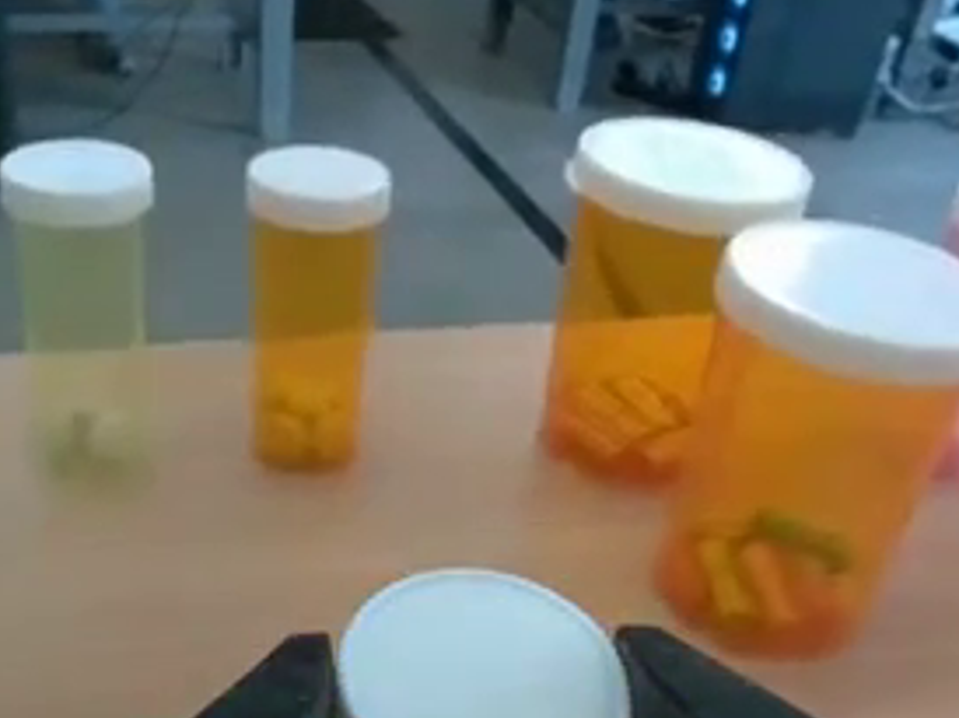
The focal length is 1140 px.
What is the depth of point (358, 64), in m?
3.479
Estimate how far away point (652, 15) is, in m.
3.328
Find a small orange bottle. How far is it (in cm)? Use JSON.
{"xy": [677, 180], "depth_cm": 20.6}
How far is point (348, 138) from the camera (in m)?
2.965
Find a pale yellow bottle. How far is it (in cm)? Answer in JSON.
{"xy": [481, 674], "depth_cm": 9.8}
